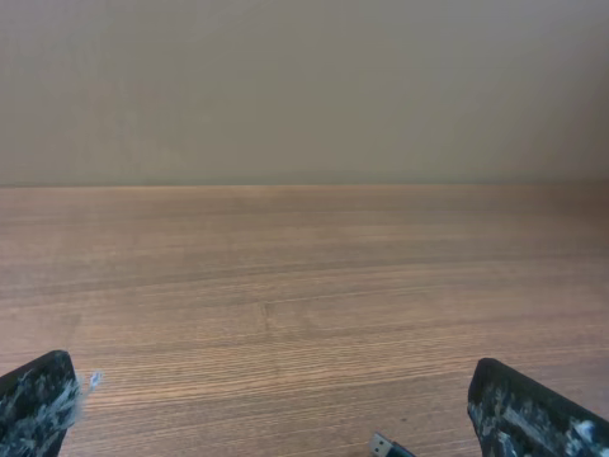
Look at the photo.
Operator: What distance is the point at 302,296 from the camera at? In m, please.
Robot: 0.406 metres.
Operator: What distance is the point at 593,168 from the camera at? In m, please.
Robot: 0.800 metres.
Operator: What distance is the point at 189,136 from the camera at? In m, please.
Robot: 0.585 metres.
